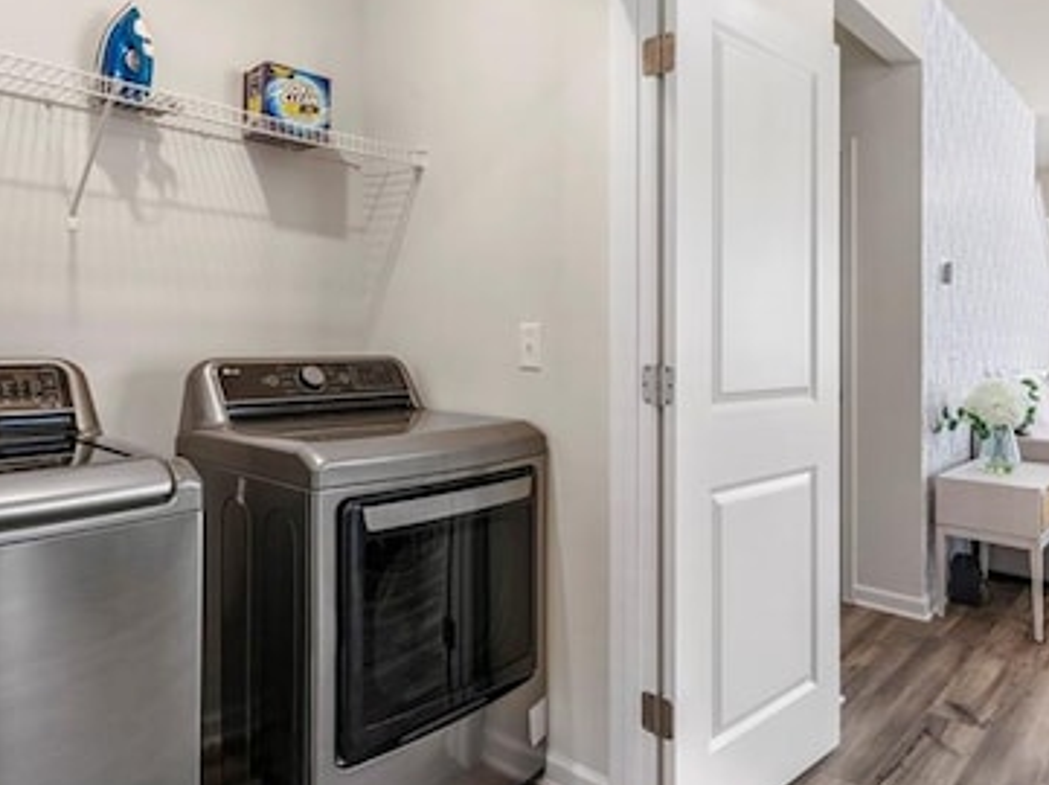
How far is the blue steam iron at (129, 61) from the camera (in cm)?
195.8
